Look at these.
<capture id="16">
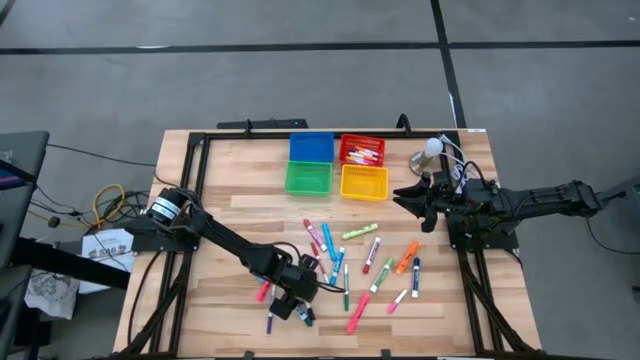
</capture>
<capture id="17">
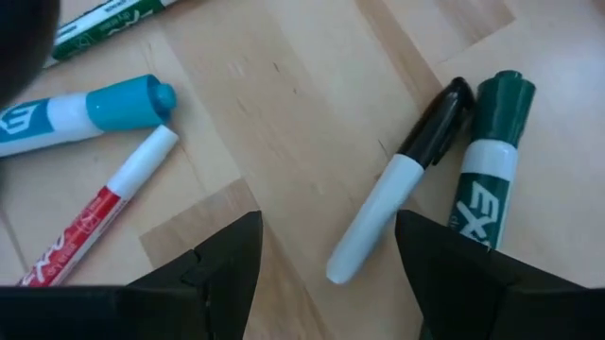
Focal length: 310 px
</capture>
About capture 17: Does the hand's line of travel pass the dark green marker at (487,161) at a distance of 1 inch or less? nope
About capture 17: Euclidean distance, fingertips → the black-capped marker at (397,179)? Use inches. around 1.1 inches
